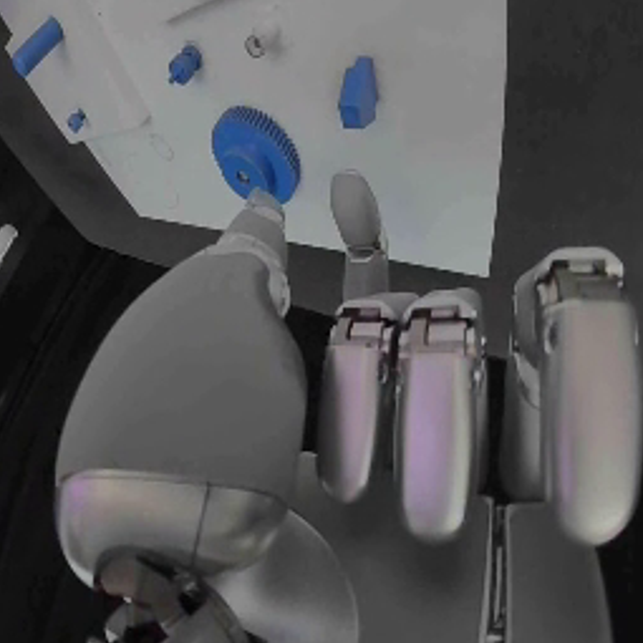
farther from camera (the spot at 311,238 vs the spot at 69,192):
spot at 69,192
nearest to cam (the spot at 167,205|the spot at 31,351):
spot at 167,205
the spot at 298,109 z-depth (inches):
6.6
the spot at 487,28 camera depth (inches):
3.8
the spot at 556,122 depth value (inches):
4.5
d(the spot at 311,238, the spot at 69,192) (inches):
17.8
